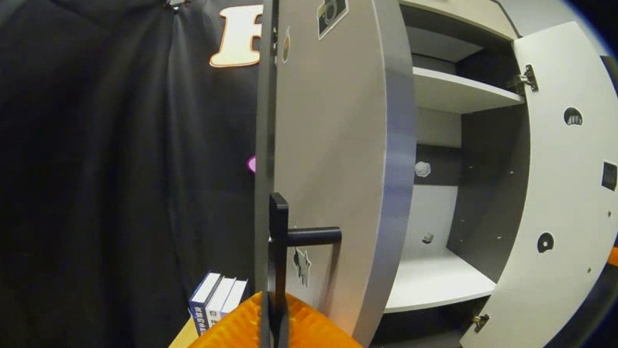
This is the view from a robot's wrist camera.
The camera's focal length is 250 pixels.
**Question:** Work out how far pixel (442,47) is from pixel (72,233). Use inches. Roughly is fine.
**Answer:** 39 inches

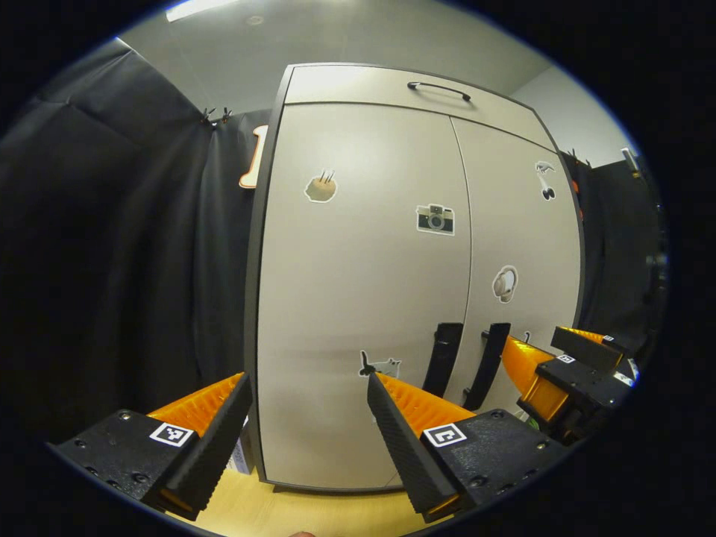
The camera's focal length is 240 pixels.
**Question:** Work out how far pixel (339,214) is from pixel (408,377). Use inches. Roughly is fine.
**Answer:** 9 inches

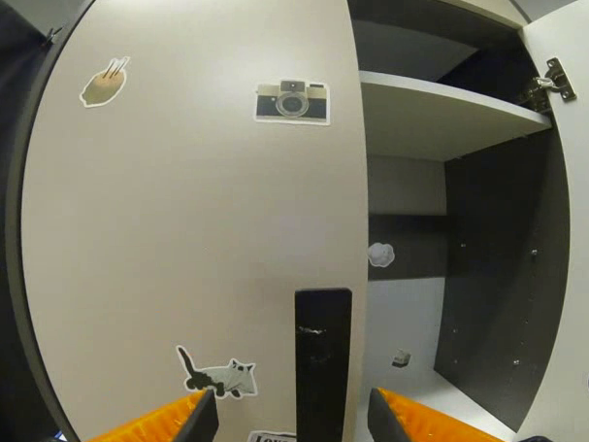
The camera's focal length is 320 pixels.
**Question:** Work out how far pixel (342,249) is from pixel (336,384). Use inches. Roughly is fine.
**Answer:** 4 inches

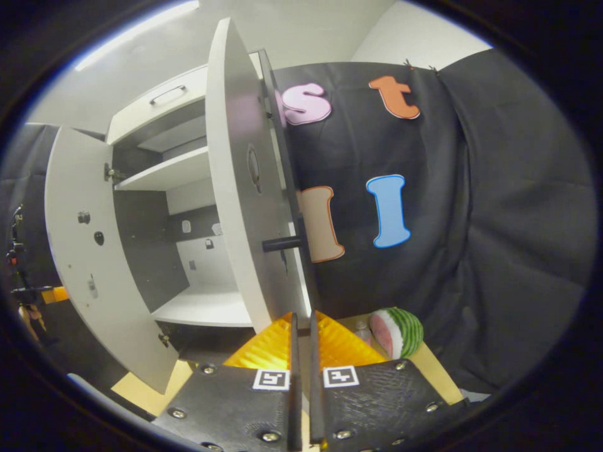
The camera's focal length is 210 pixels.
**Question:** Work out how far pixel (214,304) is from pixel (349,290). Use inches. Roughly is fine.
**Answer:** 22 inches

